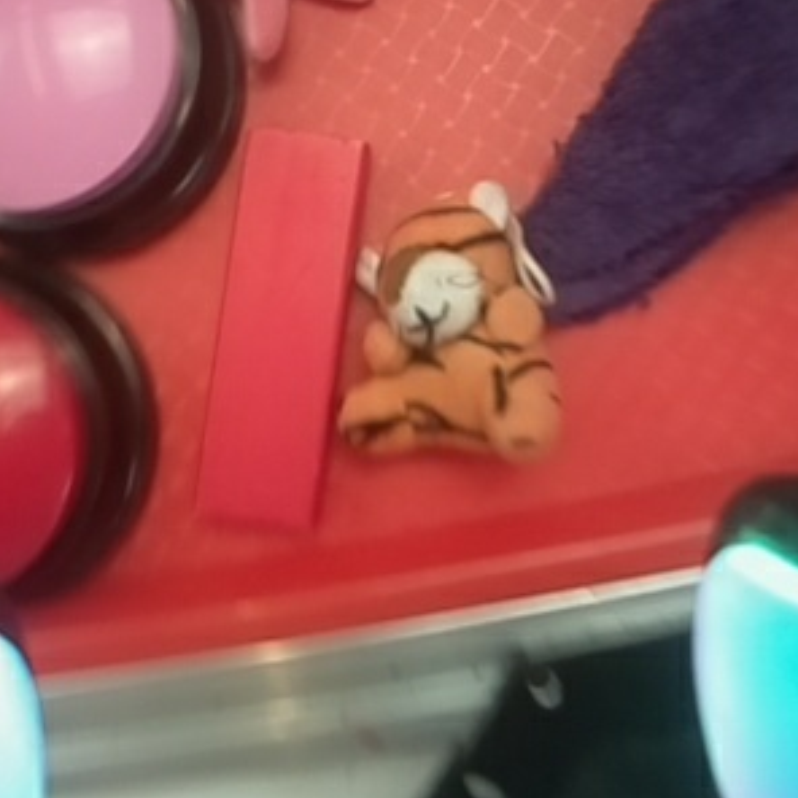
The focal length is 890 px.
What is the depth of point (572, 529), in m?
0.205
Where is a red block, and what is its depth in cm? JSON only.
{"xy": [281, 327], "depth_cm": 20.4}
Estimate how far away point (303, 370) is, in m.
0.204
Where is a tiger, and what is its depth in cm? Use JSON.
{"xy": [448, 367], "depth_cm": 19.1}
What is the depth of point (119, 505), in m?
0.206
